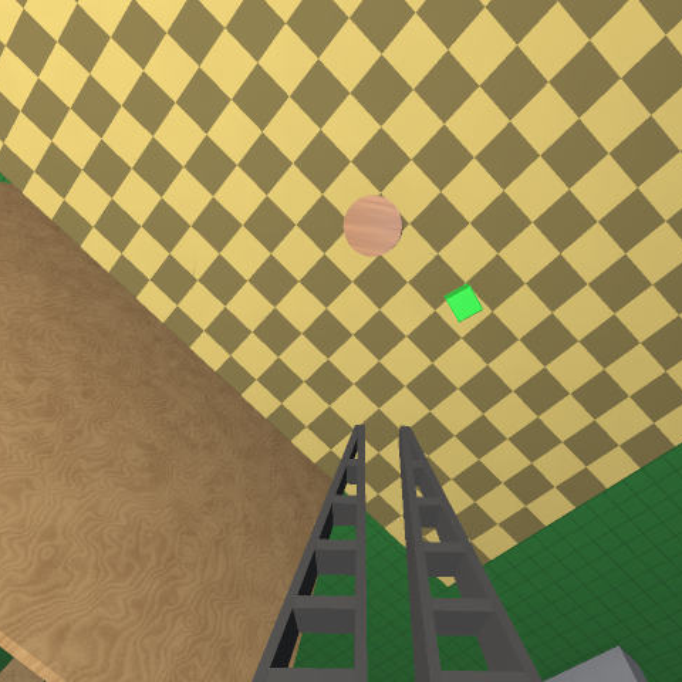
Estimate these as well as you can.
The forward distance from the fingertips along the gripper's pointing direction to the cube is 0.178 metres.
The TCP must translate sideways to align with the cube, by 0.076 metres to the right.
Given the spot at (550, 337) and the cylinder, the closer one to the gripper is the cylinder.
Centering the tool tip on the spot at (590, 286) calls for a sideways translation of 0.182 metres to the right.
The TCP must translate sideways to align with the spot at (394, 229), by 0.017 metres to the right.
